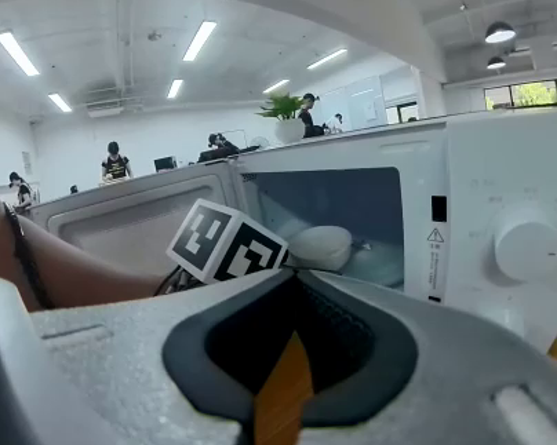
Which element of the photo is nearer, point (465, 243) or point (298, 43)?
point (465, 243)

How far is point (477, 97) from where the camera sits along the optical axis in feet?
10.48

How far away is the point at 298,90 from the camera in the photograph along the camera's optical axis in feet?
16.17

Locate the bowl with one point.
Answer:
[321,248]

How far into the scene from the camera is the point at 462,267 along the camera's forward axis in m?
0.12

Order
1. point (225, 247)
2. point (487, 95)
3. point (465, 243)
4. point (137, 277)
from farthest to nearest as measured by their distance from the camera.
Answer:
point (487, 95) > point (137, 277) > point (225, 247) > point (465, 243)

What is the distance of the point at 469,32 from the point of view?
2.30m

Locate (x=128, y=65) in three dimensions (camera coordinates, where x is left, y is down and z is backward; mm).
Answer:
(3301, -3053, -3126)

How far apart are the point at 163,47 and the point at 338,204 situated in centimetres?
470.6

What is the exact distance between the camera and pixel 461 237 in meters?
0.11

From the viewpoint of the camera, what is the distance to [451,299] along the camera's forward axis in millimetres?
133

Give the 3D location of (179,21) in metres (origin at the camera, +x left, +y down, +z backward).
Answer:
(1.794, -3.204, -2.322)

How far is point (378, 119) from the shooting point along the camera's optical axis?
4040 millimetres

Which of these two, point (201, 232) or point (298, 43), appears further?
point (298, 43)

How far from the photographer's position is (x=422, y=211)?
0.497ft

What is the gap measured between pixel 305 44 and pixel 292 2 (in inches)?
135.17

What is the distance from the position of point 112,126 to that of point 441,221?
6497 millimetres

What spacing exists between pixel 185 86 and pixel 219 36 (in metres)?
1.84
